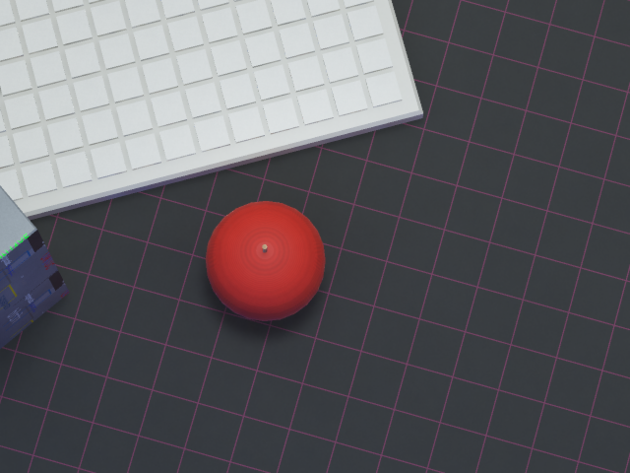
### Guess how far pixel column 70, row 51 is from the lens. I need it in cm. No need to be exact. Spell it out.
one hundred thirty-five centimetres

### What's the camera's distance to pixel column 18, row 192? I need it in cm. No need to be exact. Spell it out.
one hundred thirty-four centimetres

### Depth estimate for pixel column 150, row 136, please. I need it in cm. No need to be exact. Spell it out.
one hundred thirty-four centimetres

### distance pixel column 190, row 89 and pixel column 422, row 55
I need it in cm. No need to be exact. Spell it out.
thirteen centimetres

